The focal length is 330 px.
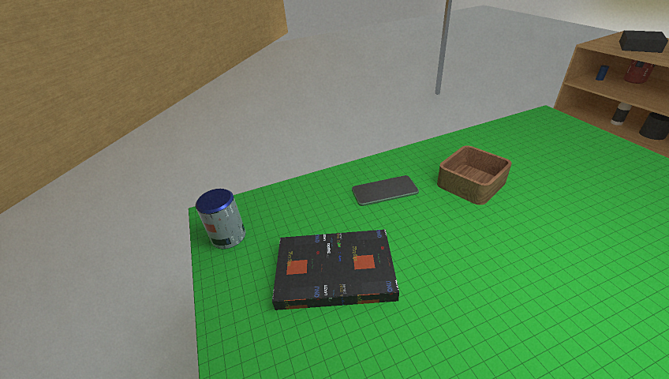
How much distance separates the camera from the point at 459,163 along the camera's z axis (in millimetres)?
842

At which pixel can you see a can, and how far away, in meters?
[221,218], 0.636 meters

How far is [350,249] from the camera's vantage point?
63.0 cm

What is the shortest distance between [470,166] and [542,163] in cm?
18.1

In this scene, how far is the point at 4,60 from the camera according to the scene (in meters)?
1.939

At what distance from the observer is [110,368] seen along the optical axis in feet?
4.030

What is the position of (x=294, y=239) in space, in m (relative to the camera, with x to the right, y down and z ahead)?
(-0.080, 0.101, 0.661)

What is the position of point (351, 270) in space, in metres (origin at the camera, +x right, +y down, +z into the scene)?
(0.031, 0.146, 0.591)

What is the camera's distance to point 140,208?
1.962 meters

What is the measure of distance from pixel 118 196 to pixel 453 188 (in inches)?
82.82

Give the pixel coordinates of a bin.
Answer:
[476, 170]

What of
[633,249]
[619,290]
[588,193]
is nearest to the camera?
[619,290]

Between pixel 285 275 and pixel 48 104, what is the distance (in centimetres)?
252.2

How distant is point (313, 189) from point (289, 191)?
62mm

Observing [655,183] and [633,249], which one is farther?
[655,183]

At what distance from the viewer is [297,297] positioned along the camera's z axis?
0.556m

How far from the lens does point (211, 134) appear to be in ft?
8.665

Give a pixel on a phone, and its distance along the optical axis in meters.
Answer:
(384, 190), 0.789 meters

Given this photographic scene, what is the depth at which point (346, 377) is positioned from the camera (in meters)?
0.477

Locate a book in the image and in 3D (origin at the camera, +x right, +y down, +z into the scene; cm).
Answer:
(334, 270), at (0.1, 14.6, 59.4)

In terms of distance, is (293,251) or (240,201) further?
(240,201)
